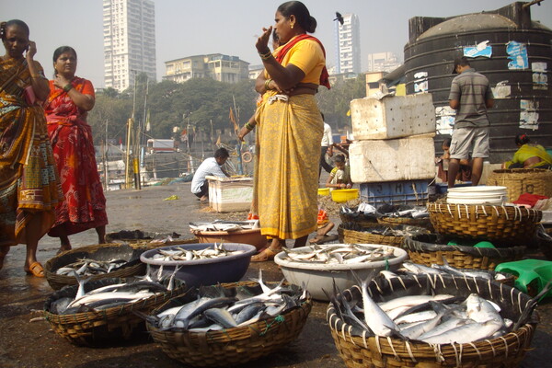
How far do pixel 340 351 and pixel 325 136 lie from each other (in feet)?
37.7

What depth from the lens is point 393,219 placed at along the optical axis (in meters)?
5.08

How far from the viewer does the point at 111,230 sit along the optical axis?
7770 mm

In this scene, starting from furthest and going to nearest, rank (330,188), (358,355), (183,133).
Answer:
(183,133) → (330,188) → (358,355)

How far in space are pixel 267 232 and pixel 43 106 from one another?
2906 millimetres

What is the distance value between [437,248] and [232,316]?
5.77ft

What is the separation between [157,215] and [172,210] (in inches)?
39.0

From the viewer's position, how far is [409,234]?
445 centimetres

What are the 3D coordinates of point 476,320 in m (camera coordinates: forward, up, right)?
(2.07, -0.59, 0.86)

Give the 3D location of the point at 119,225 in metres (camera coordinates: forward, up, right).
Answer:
(8.39, -0.73, -2.74)

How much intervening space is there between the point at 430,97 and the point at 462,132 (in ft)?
3.76

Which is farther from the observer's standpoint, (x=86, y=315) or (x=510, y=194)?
(x=510, y=194)

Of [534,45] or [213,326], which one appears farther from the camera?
[534,45]

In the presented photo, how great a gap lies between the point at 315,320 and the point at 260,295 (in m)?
0.53

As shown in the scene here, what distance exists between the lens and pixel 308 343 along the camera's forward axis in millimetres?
2654

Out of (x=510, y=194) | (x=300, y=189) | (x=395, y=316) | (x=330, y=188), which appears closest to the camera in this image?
(x=395, y=316)

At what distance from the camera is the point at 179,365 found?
2.40 meters

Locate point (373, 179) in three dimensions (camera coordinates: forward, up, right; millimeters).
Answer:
(8055, 69, 1644)

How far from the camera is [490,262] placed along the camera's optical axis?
336 cm

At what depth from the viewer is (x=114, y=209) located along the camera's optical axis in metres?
11.8

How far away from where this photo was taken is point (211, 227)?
15.7 feet

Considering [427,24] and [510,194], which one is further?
[427,24]

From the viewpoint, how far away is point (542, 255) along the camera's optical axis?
448cm
